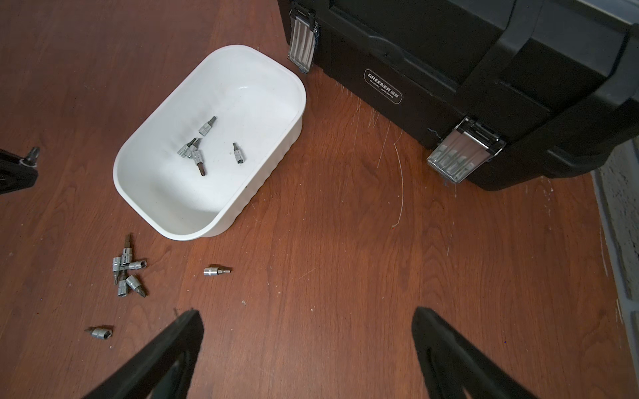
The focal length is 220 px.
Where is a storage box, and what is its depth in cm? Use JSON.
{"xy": [117, 166], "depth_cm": 27.7}
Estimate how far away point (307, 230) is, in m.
0.301
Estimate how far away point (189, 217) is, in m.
0.311
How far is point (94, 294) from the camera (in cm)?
29.4
